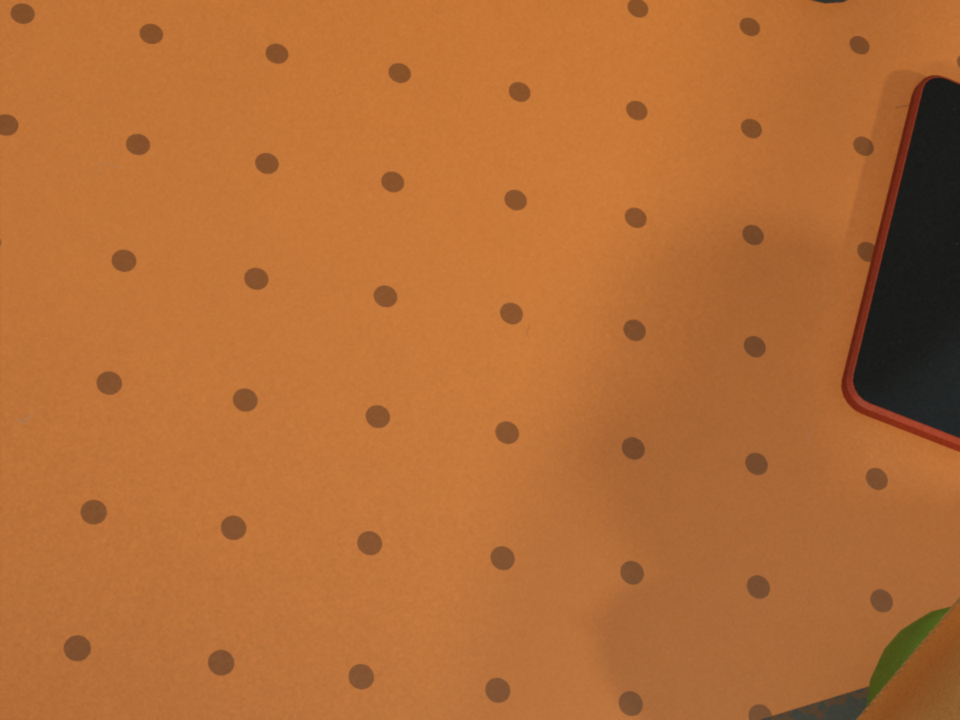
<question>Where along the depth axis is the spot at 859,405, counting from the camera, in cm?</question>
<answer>78.5 cm</answer>
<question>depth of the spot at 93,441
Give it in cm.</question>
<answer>71.7 cm</answer>
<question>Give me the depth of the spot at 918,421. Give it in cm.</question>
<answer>78.6 cm</answer>
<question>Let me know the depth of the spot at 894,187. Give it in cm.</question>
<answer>82.6 cm</answer>
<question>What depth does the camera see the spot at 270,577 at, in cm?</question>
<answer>71.3 cm</answer>
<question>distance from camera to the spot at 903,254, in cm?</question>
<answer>81.4 cm</answer>
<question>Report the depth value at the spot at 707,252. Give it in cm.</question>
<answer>80.3 cm</answer>
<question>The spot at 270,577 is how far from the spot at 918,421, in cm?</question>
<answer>25.2 cm</answer>
